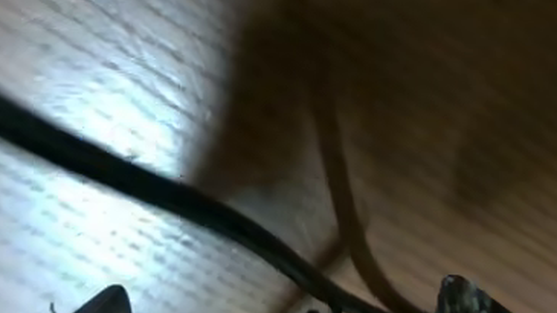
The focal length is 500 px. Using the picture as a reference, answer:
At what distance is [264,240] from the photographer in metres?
0.118

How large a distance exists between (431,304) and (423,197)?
30mm

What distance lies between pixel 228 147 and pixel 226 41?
0.075 ft

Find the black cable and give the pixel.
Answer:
(66,144)

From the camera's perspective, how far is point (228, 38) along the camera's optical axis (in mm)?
101

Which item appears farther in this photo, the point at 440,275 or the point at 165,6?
the point at 440,275

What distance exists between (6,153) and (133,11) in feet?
0.146

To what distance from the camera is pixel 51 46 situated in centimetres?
10.2

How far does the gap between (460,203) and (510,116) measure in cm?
2.2

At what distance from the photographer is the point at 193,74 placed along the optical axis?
103 mm

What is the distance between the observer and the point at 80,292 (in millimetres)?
124

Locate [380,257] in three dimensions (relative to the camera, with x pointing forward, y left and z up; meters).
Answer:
(0.119, -0.024, -0.024)

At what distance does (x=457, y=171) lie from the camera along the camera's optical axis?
0.110 metres

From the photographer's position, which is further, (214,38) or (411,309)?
(411,309)

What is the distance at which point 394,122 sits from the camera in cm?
10.6

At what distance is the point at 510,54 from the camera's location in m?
0.101

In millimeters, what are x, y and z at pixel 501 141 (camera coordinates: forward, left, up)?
(108, -48, 3)
